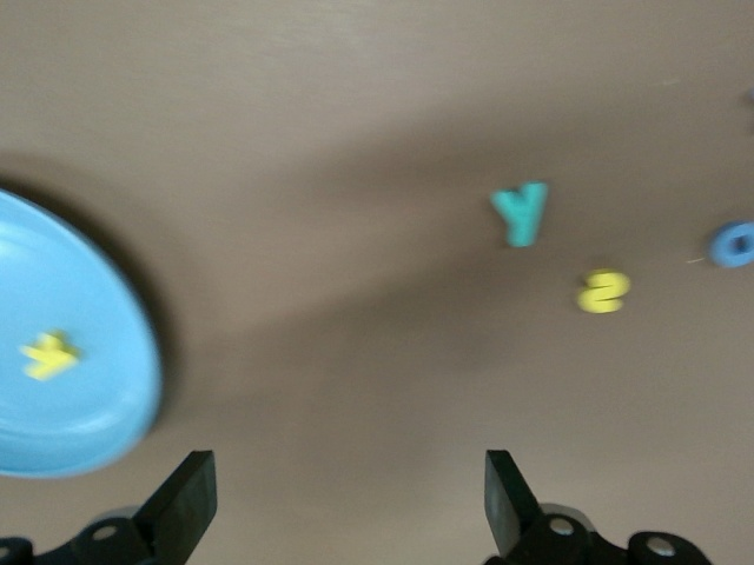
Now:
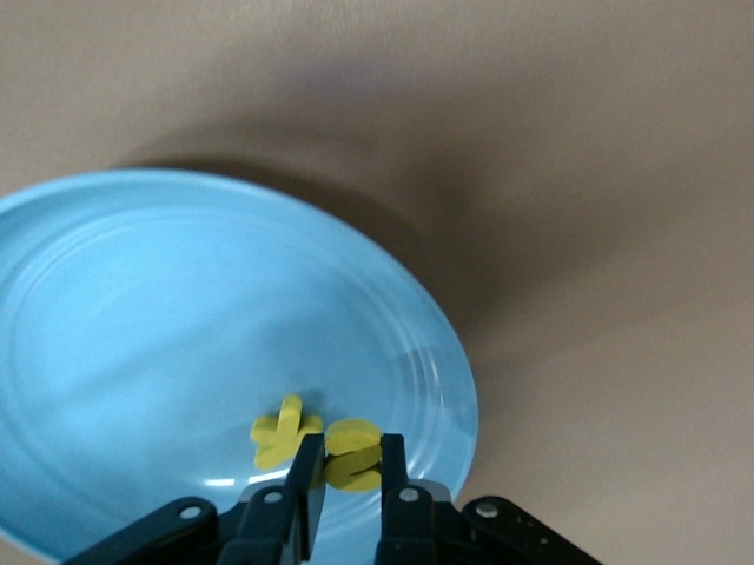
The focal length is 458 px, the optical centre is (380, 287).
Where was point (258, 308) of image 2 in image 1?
[34, 268]
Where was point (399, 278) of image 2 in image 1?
[94, 257]
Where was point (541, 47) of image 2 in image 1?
[190, 140]
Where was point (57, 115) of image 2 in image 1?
out of view
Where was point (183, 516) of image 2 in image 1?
on the gripper
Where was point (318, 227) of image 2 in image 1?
[51, 222]
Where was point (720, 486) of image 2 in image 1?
[374, 451]
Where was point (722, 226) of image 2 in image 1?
[323, 259]
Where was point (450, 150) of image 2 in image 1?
[146, 190]
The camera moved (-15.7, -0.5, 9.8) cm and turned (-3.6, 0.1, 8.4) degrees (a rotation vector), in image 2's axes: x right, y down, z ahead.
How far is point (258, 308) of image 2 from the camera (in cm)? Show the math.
Same point in image 1: (34, 268)
Lens distortion: small
Without the rotation = (34, 268) rotated by (3.6, -0.1, -8.4) degrees = (31, 290)
Disparity in x = 31 - 258 = -227 px
Pixels from centre = 31 - 380 = -349 px
Depth = (focal length * move right - pixels from centre * move ahead) / disparity = (458 * (-15.7) - (-349) * 9.8) / (-227) = (-7190.6 - (-3420.2)) / (-227) = -3770.4 / (-227) = 16.6 cm
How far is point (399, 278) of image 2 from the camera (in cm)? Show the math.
Same point in image 1: (94, 257)
Lens distortion: small
Without the rotation = (94, 257) rotated by (3.6, -0.1, -8.4) degrees = (89, 270)
Disparity in x = 89 - 399 = -310 px
Pixels from centre = 89 - 380 = -291 px
Depth = (focal length * move right - pixels from centre * move ahead) / disparity = (458 * (-15.7) - (-291) * 9.8) / (-310) = (-7190.6 - (-2851.8)) / (-310) = -4338.8 / (-310) = 14.0 cm
